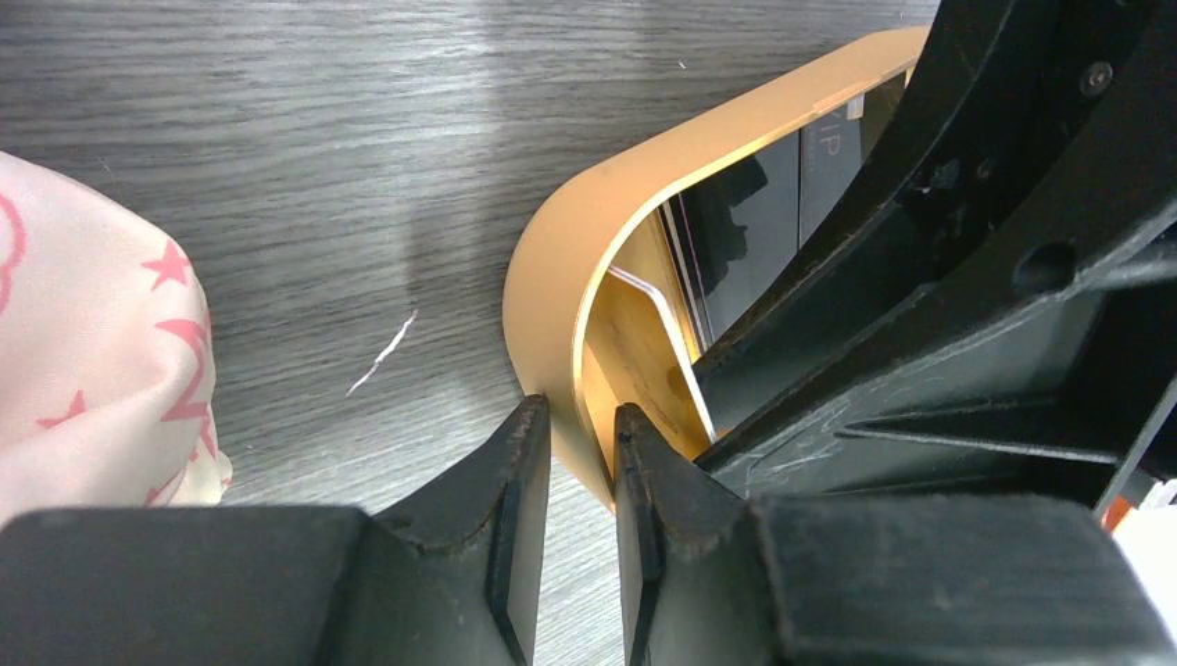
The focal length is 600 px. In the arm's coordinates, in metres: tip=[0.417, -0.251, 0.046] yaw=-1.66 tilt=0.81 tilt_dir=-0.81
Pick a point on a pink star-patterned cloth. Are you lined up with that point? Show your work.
Pink star-patterned cloth: pixel (82, 346)
Where the gripper would land if lowered vertically: (526, 377)
Error right in the picture ≈ -0.089 m
Error up in the picture ≈ 0.036 m
Picture right, in the arm's axes = (cos(yaw), sin(yaw)) = (cos(-1.66), sin(-1.66)) = (-0.089, -0.996)
Picture up, in the arm's axes = (-sin(yaw), cos(yaw)) = (0.996, -0.089)
Move = error right × picture right + error up × picture up = -0.089 × (-0.089, -0.996) + 0.036 × (0.996, -0.089) = (0.044, 0.085) m
New position = tip + move = (0.417, -0.251) + (0.044, 0.085) = (0.461, -0.166) m
Distance to move = √(0.044² + 0.085²) = 0.096 m
Lined up (within 0.02 m)? 0.096 ≥ 0.02, so no
